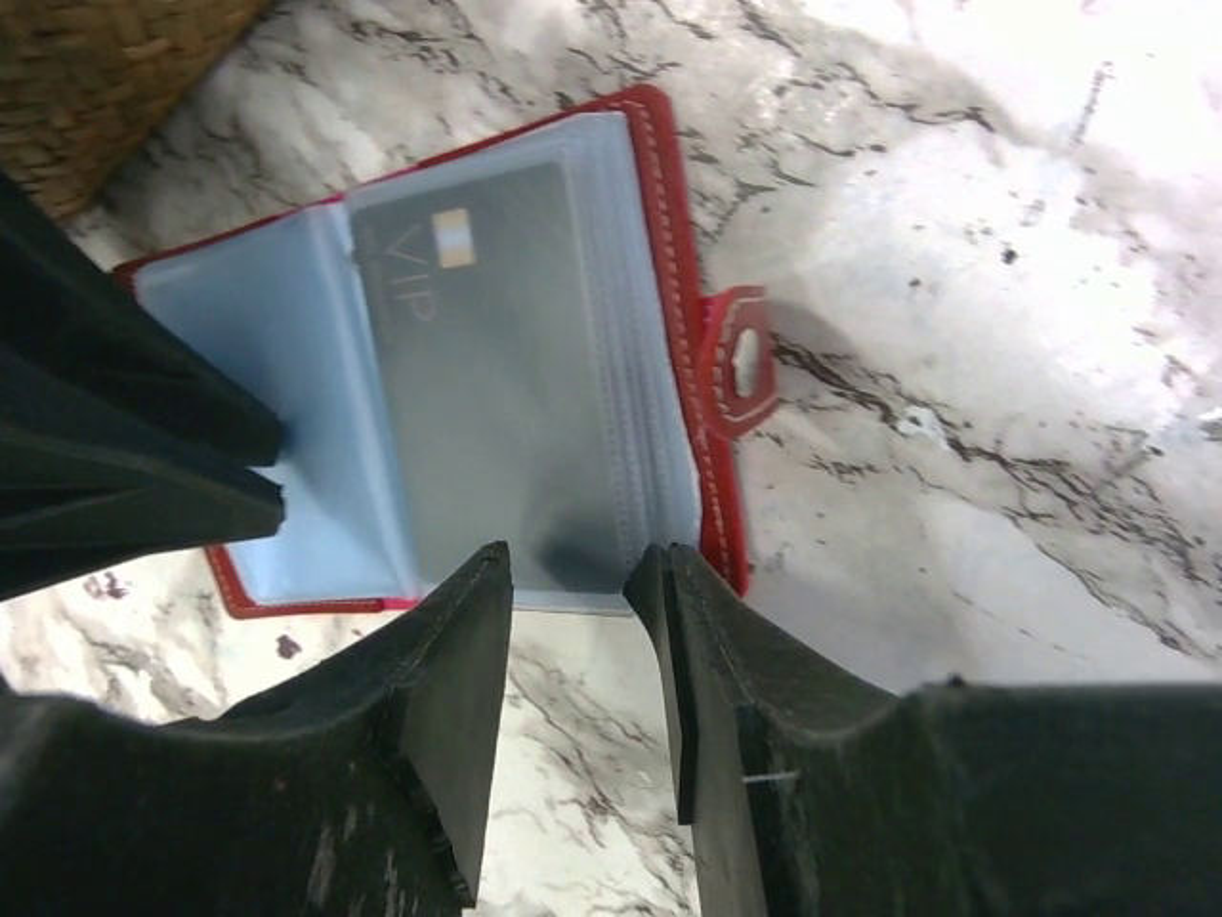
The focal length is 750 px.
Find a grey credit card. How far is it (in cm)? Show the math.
Pixel: (472, 277)
Opposite edges: (455, 188), (535, 588)
Size in pixels = √((535 − 455)² + (588 − 188)²) = 408 px
Real size ≈ 8.8 cm
Depth = focal length × real size ÷ size in pixels = 750 × 8.8 ÷ 408 = 16.2 cm
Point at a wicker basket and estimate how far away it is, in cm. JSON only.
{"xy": [96, 71], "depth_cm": 15.9}
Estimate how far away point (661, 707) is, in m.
0.175
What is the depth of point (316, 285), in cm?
17.8
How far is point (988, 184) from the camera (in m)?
0.125
